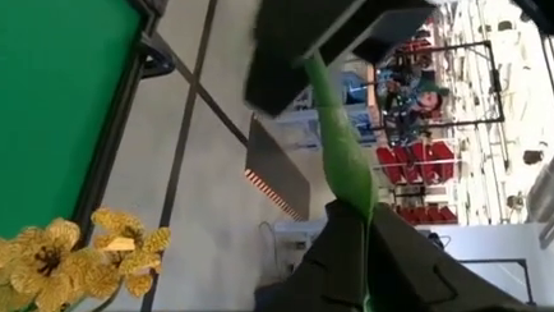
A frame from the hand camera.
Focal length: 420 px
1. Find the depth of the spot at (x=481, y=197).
412.2 centimetres or so.
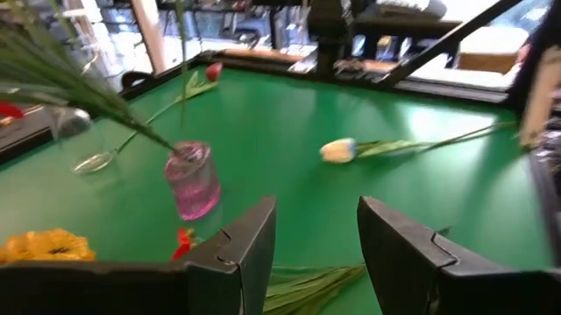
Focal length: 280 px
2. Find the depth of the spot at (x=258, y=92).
62.2 centimetres or so.
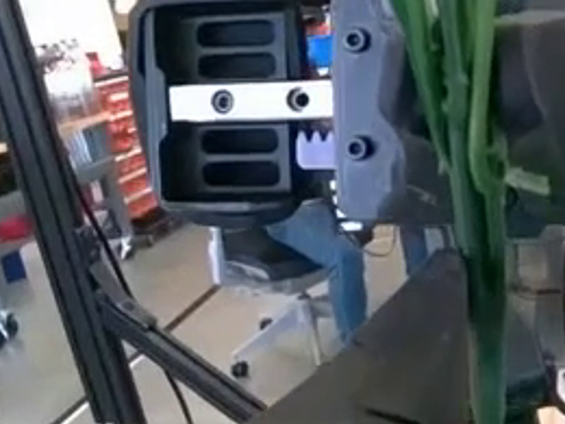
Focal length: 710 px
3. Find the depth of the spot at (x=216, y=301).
404.3 centimetres or so.
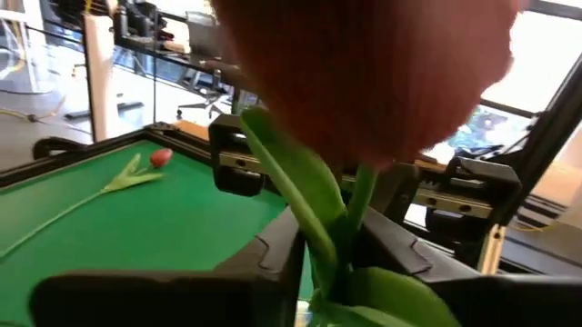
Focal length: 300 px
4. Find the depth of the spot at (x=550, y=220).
263.4 centimetres or so.
